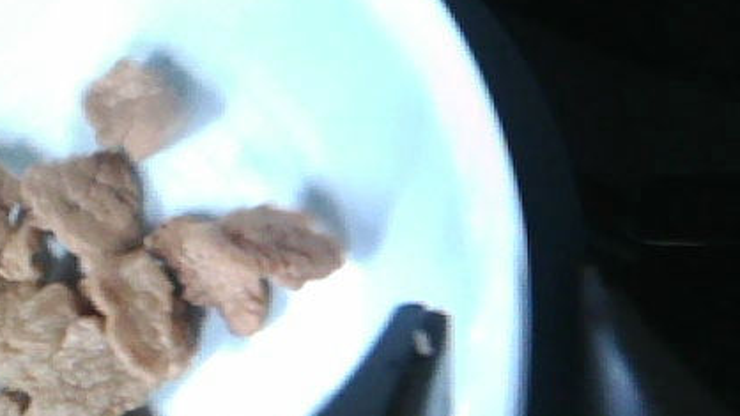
Follow the gripper's pointing line: does it get within 3 centimetres of the meat at [135, 110]?
no
What forward distance along the gripper's axis separates the fingertips from the meat at [135, 110] in centimeters?
5.9 centimetres
